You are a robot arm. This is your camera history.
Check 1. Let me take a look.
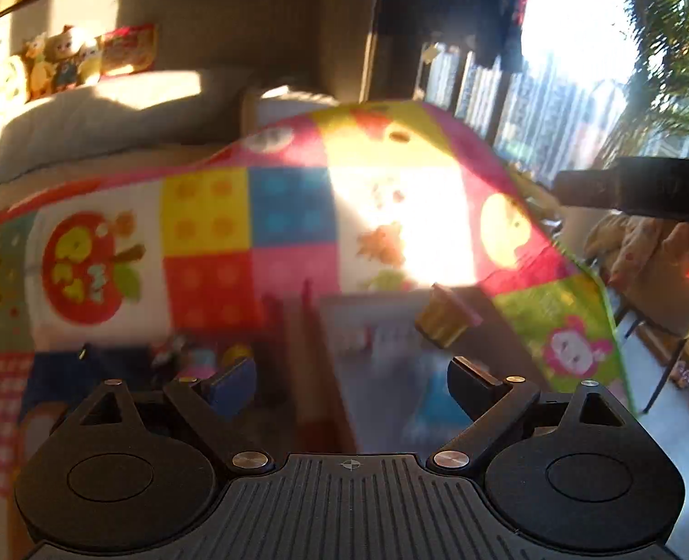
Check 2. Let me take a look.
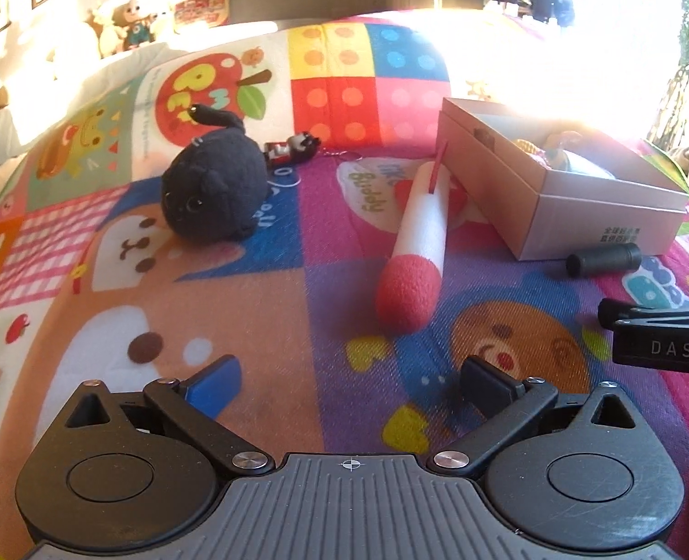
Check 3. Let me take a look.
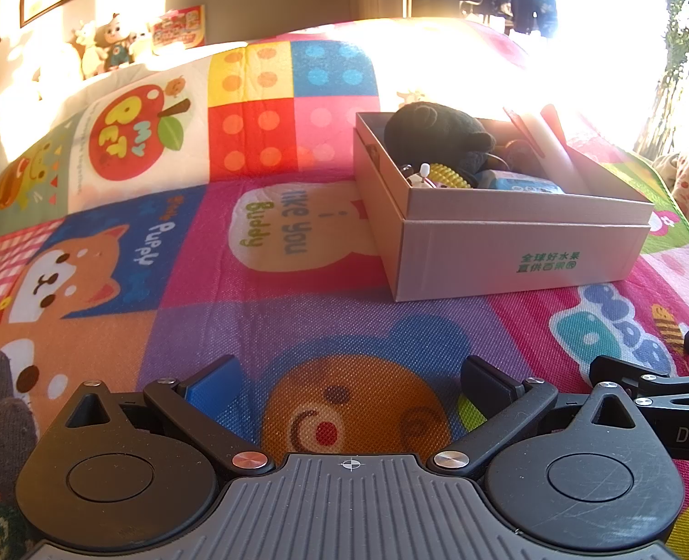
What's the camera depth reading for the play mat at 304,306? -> 19.2 centimeters.
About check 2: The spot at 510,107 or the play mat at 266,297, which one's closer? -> The play mat at 266,297.
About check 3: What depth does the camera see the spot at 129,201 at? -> 32.3 centimeters.
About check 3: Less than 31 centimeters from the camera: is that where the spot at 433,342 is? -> Yes.
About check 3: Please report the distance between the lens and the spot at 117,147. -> 32.0 centimeters.
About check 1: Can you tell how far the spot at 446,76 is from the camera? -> 305.8 centimeters.
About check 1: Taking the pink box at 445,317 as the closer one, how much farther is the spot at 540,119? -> 187.4 centimeters.
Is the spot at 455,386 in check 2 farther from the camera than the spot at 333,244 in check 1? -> No.
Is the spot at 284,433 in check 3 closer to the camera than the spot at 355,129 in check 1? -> Yes.
